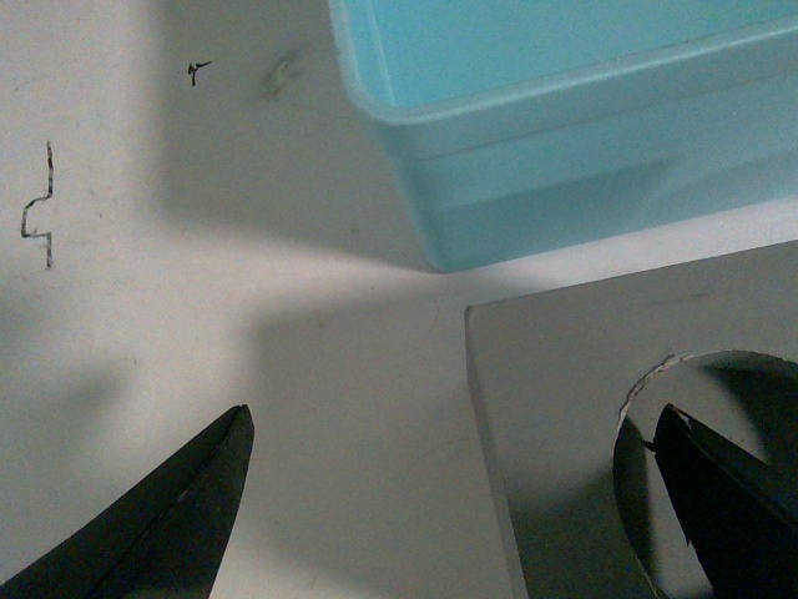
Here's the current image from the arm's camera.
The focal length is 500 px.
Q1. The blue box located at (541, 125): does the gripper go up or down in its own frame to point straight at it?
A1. Go up.

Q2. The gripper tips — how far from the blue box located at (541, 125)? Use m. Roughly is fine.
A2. It measures 0.06 meters.

